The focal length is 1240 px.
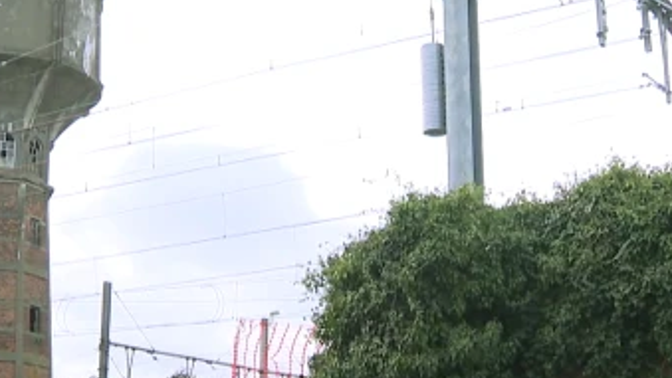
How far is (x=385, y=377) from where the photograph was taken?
13.4m

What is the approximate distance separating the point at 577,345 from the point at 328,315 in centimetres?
283

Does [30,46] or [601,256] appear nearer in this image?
[601,256]

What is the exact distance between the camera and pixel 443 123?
1480 centimetres

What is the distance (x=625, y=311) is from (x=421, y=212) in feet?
8.13

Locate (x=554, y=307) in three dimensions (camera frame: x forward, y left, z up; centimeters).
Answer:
(1381, -242, -132)

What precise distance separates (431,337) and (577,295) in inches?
65.7

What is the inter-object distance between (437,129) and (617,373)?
3.55 m

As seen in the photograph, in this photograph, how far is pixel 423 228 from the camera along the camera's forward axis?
544 inches

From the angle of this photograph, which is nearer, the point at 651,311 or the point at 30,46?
the point at 651,311

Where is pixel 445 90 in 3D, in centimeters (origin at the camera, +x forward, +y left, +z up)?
(1482, -130, 118)

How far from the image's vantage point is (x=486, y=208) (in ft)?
47.1

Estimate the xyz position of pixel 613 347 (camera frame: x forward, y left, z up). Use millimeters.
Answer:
(13223, -2952, -1688)

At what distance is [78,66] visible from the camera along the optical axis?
33.3m

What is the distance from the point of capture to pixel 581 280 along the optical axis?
533 inches

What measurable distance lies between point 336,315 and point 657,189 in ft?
12.6

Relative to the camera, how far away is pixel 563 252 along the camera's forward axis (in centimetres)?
1384

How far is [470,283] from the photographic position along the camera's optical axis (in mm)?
13676

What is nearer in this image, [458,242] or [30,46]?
[458,242]

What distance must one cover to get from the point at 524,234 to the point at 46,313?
2290 centimetres

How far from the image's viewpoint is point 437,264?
13.6 metres
